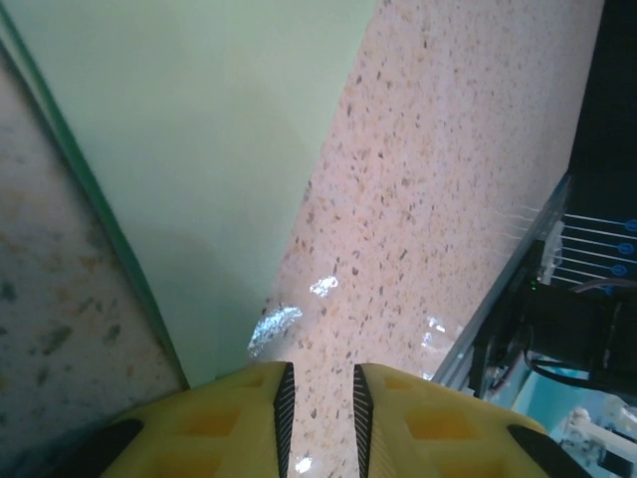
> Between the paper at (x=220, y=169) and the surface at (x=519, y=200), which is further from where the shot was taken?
The surface at (x=519, y=200)
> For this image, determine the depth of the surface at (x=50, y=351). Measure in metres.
About 0.055 m
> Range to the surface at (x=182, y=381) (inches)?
About 3.0 in
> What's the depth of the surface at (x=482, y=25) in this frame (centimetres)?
About 15.9 cm
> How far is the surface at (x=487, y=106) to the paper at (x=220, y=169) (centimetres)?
About 16.1 cm
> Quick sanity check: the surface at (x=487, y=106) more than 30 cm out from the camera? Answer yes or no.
No
